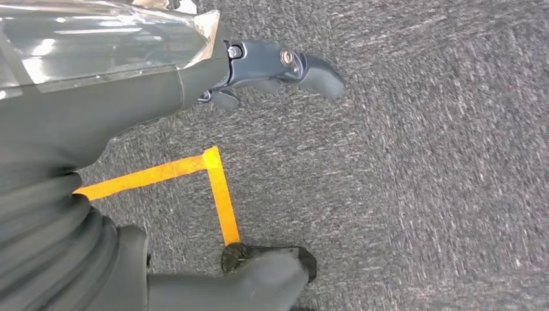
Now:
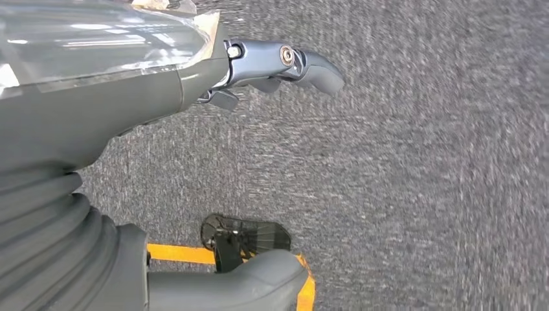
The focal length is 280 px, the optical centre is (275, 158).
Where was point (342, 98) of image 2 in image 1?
[330, 105]
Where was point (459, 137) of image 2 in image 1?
[454, 113]
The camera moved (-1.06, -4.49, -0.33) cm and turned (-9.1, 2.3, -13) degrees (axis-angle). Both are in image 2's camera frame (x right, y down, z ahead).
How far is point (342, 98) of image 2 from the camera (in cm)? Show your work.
Match in image 1: (330, 105)
Lens distortion: small
Corrected for the turn = (330, 105) rotated by (9.1, -2.3, 13) degrees = (336, 71)
Parallax in y = 71 - 98 = -27 px
Pixels from centre = 71 - 158 = -87 px
Depth = (focal length × move down - pixels from centre × move ahead) / parallax = (280 × (-4.49) - (-87) × (-0.33)) / (-27) = (-1257.2 - 28.71) / (-27) = -1285.91 / (-27) = 47.6 cm
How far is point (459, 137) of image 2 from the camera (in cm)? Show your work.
Match in image 1: (454, 113)
Lens distortion: small
Corrected for the turn = (454, 113) rotated by (9.1, -2.3, 13) degrees = (454, 109)
Parallax in y = 109 - 137 = -28 px
Pixels from centre = 109 - 158 = -49 px
Depth = (focal length × move down - pixels from centre × move ahead) / parallax = (280 × (-4.49) - (-49) × (-0.33)) / (-28) = (-1257.2 - 16.17) / (-28) = -1273.37 / (-28) = 45.5 cm
